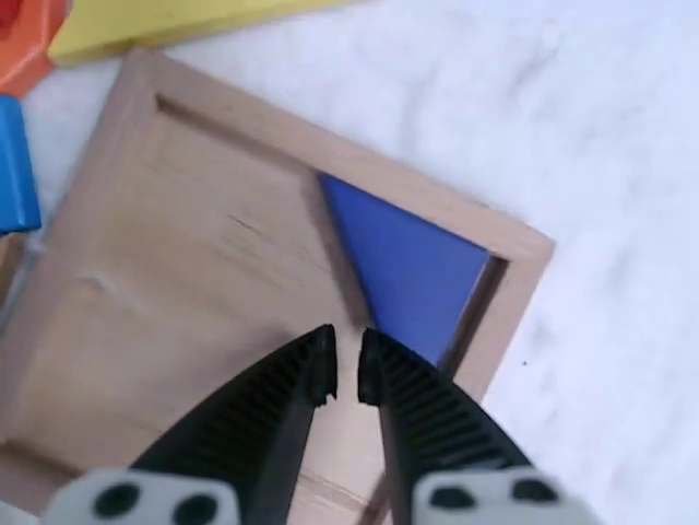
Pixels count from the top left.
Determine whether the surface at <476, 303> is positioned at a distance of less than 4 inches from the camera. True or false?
false
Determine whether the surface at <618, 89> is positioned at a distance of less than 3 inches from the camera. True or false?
false
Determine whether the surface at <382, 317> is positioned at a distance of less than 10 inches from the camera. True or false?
true
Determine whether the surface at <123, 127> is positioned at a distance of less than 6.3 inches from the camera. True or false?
true
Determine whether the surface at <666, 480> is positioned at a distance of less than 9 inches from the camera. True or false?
true
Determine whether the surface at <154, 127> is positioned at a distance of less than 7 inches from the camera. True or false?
true
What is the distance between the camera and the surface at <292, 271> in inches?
5.2 inches
